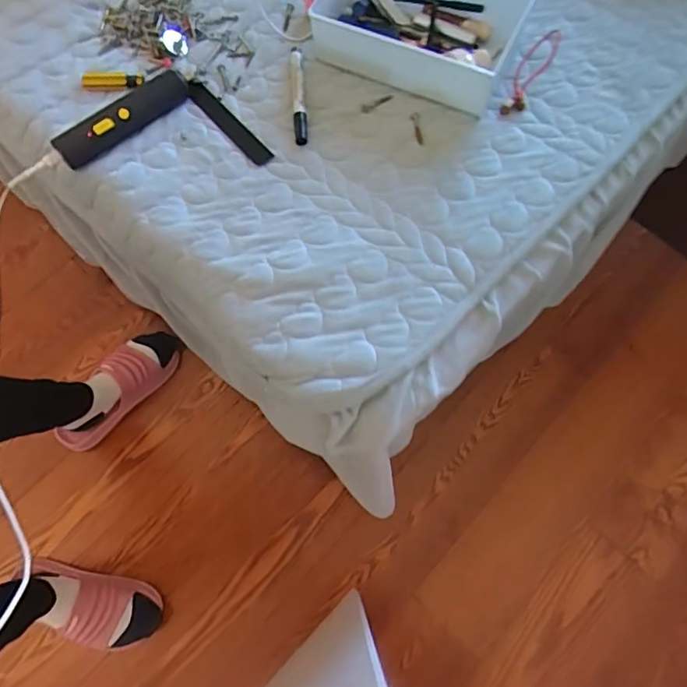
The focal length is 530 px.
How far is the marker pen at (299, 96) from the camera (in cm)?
61.6
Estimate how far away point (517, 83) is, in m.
0.63
